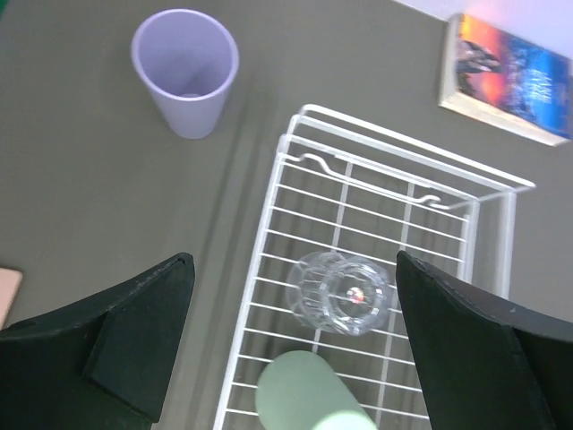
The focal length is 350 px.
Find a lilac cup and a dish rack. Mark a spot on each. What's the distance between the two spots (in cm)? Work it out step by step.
Lilac cup: pixel (183, 53), depth ≈ 35.0 cm
Dish rack: pixel (361, 188), depth ≈ 46.0 cm
Gap in the image plane ≈ 23.7 cm
Depth gap = 46.0 - 35.0 = 11.0 cm
Total distance = √(gap in the image plane² + depth gap²) = √(23.7² + 11.0²) = 26.1 cm
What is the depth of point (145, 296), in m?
0.103
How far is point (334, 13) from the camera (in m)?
0.496
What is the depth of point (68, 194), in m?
0.379
